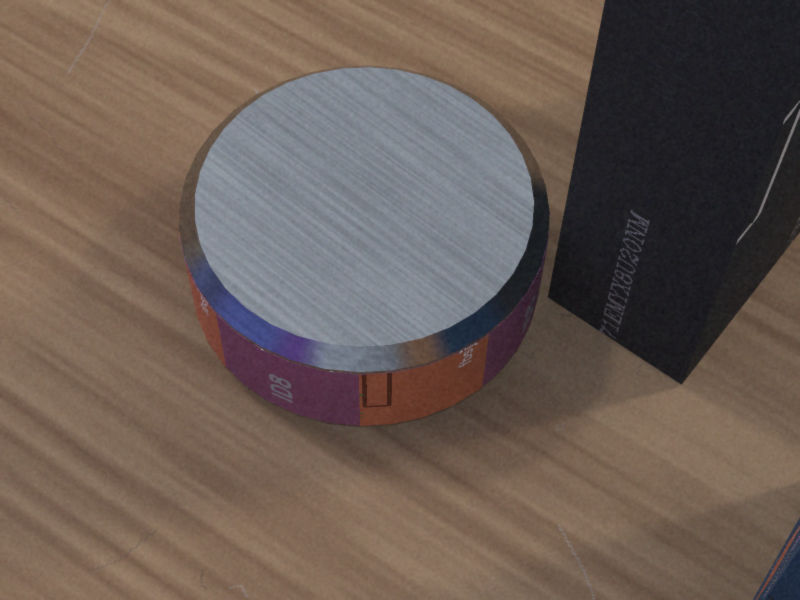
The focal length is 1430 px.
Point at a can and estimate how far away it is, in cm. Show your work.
Location: (364, 244)
Edge pixels: (189, 281), (548, 209)
Span in the image = √((548 - 189)² + (281 - 209)²) = 366 px
Physical span ≈ 8.3 cm
Distance from the camera = focal length · physical span / span in the image = 1430 · 8.3 / 366 = 32.4 cm
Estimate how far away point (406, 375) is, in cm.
31.0
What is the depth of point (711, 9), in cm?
24.5
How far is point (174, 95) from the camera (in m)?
0.384
